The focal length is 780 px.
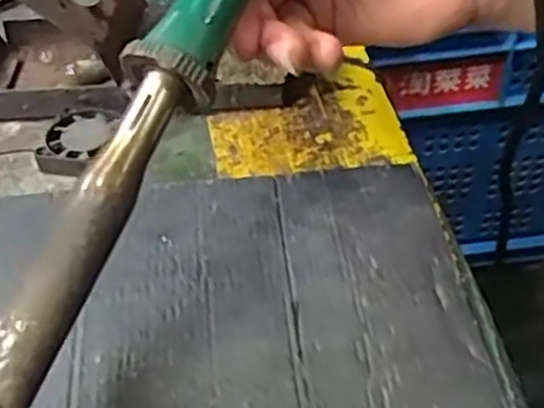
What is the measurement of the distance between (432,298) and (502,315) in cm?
18.9

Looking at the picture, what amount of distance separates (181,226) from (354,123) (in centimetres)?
10.5

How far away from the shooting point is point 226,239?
0.32 m

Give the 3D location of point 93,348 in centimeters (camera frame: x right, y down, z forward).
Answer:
(-6.6, 5.4, 28.6)

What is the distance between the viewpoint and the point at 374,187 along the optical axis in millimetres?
342

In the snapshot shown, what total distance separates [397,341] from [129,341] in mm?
99

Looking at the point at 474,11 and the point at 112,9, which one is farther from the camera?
the point at 112,9

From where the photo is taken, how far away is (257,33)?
0.893ft

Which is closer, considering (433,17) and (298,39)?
(298,39)

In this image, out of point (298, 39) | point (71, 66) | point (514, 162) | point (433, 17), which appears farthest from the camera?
point (514, 162)

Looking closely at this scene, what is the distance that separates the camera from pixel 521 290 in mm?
479

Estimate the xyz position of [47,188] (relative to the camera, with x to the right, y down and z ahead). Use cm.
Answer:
(-10.5, -0.7, 35.7)

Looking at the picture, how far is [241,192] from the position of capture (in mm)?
346

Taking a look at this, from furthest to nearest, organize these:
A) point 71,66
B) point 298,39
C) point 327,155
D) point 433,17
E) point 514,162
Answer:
point 514,162
point 71,66
point 327,155
point 433,17
point 298,39

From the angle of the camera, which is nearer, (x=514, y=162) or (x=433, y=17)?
(x=433, y=17)

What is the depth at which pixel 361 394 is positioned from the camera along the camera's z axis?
27.1cm

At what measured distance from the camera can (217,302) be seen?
30.1 cm

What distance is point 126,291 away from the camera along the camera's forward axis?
0.30 m

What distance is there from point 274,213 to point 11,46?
8.07 inches

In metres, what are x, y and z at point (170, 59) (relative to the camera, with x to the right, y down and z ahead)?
(-0.032, -0.045, 0.241)

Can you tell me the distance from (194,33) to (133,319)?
112mm

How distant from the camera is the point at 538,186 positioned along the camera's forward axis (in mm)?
844
